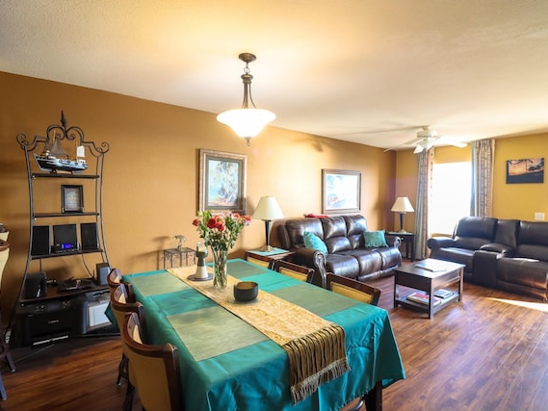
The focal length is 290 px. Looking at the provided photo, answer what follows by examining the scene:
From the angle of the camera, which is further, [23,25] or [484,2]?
[23,25]

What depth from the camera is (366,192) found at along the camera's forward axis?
6219mm

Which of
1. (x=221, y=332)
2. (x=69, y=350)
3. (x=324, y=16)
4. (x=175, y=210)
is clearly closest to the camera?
(x=221, y=332)

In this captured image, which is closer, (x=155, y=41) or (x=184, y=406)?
(x=184, y=406)

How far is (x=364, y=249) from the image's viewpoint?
4984 mm

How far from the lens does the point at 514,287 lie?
13.4 feet

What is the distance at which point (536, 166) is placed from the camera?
4.79 meters

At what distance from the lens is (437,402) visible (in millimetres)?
1974

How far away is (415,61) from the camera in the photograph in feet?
7.64

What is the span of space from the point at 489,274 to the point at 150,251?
4784 millimetres

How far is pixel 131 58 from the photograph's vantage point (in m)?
2.39

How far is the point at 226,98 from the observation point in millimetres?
3327

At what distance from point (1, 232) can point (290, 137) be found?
3.73m

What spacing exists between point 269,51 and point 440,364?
2884 mm

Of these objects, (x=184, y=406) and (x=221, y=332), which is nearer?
(x=184, y=406)

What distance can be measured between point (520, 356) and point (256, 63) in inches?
134

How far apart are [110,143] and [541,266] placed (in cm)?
562

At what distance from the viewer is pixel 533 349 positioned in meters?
2.61

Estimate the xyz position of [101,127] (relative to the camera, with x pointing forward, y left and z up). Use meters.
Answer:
(3.18, 1.83, 0.83)

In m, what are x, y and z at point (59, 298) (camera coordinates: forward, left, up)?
(2.71, 1.94, -0.84)

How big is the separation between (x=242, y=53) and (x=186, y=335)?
1.98 metres

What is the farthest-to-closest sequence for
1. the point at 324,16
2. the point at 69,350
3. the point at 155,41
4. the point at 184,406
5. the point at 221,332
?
the point at 69,350
the point at 155,41
the point at 324,16
the point at 221,332
the point at 184,406

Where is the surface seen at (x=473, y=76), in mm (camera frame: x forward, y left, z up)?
(2594, -1799, 1163)
